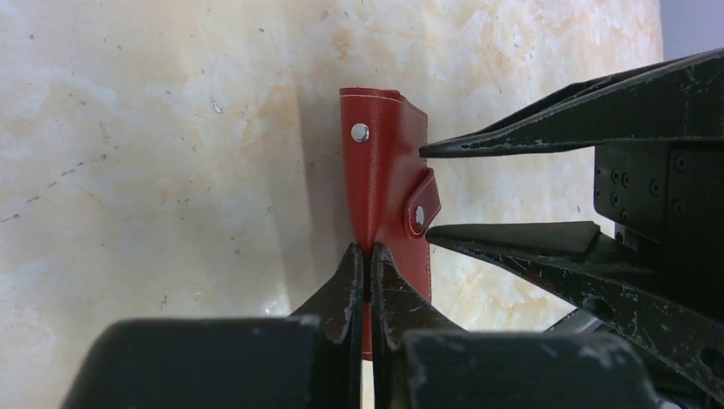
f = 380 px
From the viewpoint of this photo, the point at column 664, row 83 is 9.6 centimeters away.
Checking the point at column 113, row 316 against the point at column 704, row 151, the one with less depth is the point at column 704, row 151.
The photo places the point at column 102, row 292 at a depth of 12.6 centimeters.
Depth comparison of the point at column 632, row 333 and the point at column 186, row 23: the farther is the point at column 186, row 23.
